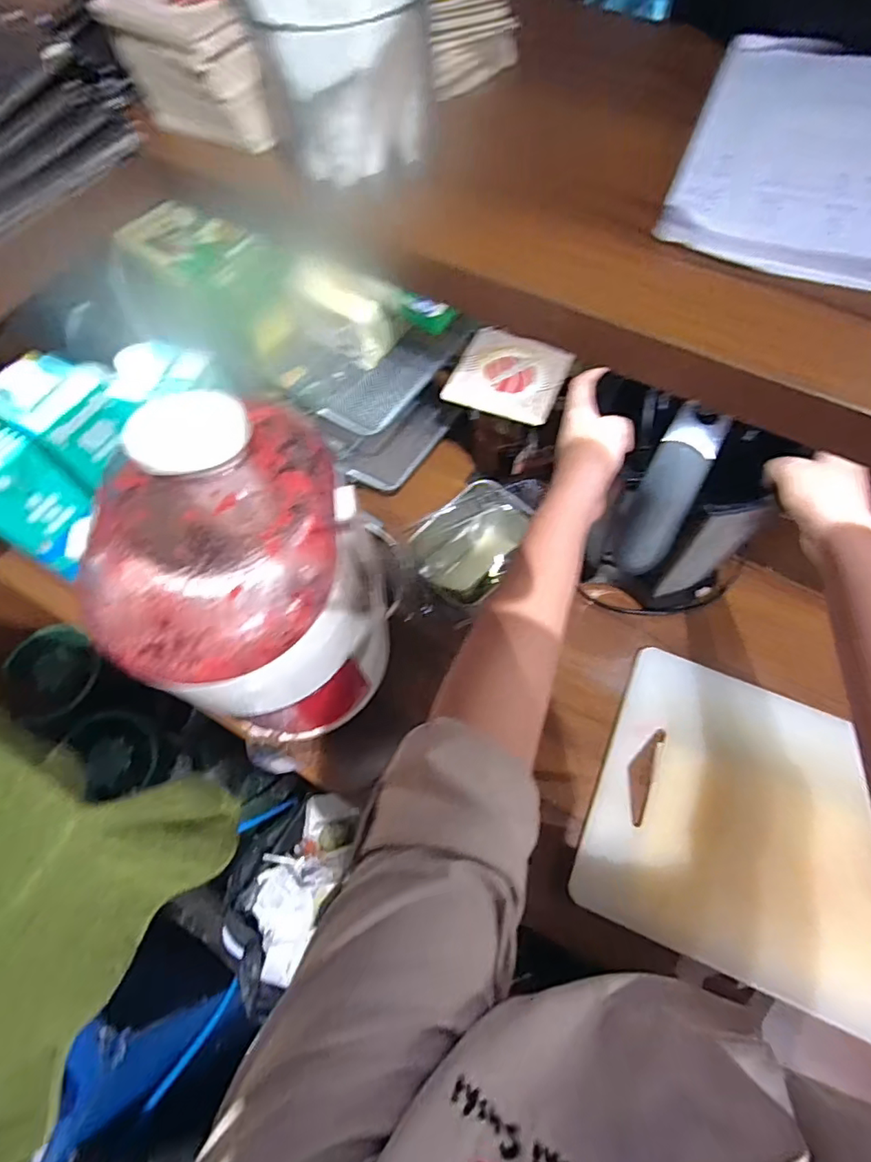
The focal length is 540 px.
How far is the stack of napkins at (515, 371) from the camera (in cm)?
52.8
